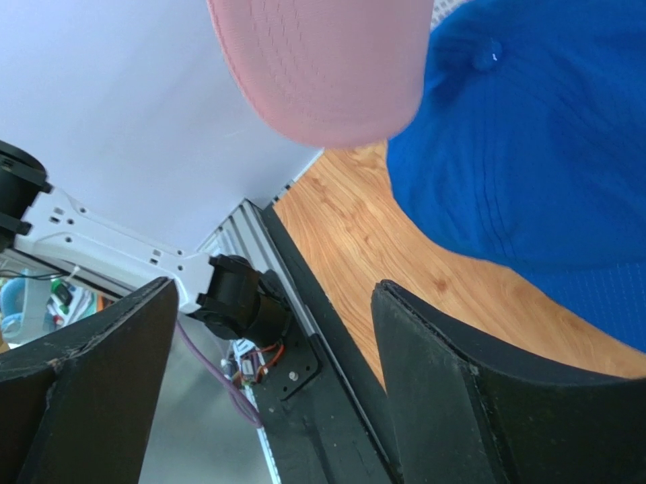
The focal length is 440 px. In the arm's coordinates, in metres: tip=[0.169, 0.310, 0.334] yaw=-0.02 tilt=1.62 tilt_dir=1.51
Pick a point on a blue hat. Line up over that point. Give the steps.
Blue hat: at (547, 156)
Spot straight below the gripper: (555, 478)
Offset right in the picture ≈ 0.096 m
Offset up in the picture ≈ 0.083 m
Picture right, in the arm's axes = (cos(yaw), sin(yaw)) = (cos(-0.02), sin(-0.02)) = (1.000, -0.020)
Picture up, in the arm's axes = (-sin(yaw), cos(yaw)) = (0.020, 1.000)
Move = offset right × picture right + offset up × picture up = 0.096 × (1.000, -0.020) + 0.083 × (0.020, 1.000) = (0.098, 0.081) m
Goal = tip + move = (0.169, 0.310) + (0.098, 0.081) = (0.267, 0.391) m
Distance to move = √(0.098² + 0.081²) = 0.127 m
Lined up to begin with (within 0.02 m)? 0.127 ≥ 0.02, so no
